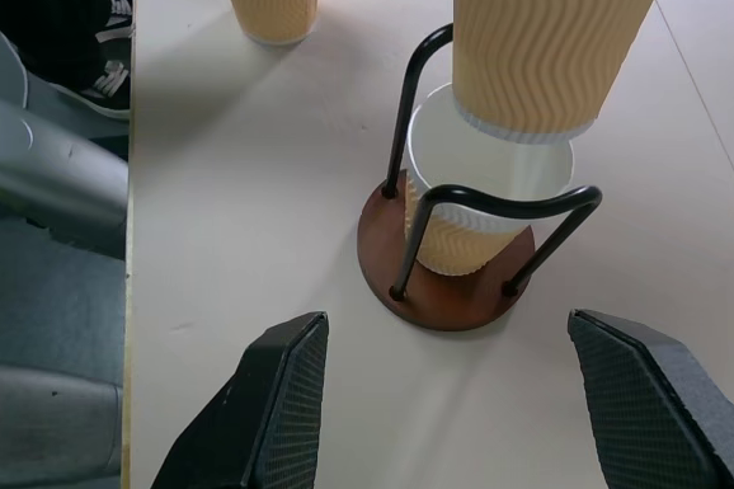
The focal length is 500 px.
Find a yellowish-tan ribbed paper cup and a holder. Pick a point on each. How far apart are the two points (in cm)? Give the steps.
Yellowish-tan ribbed paper cup: at (273, 1), depth ≈ 30.3 cm
Holder: at (434, 301), depth ≈ 28.3 cm
Gap in the image plane ≈ 20.6 cm
Depth gap = 30.3 - 28.3 = 2.0 cm
Straight-line distance = √(gap in the image plane² + depth gap²) = √(20.6² + 2.0²) = 20.7 cm
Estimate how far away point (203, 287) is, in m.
0.28
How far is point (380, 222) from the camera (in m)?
0.30
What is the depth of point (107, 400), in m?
0.44
